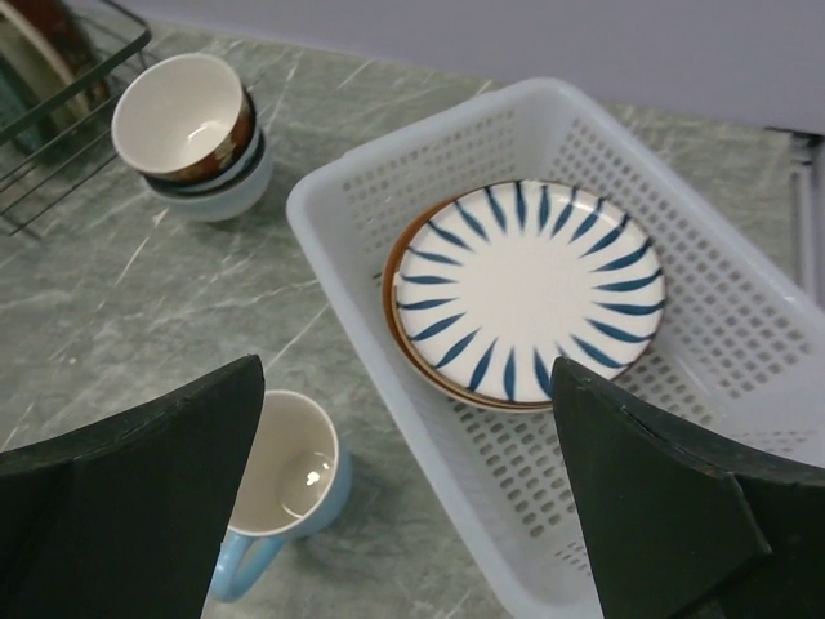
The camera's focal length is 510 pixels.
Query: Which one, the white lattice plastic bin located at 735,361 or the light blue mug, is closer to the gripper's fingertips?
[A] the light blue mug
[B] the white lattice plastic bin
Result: [A] the light blue mug
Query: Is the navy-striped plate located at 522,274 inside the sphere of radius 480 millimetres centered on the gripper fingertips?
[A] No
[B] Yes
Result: [B] Yes
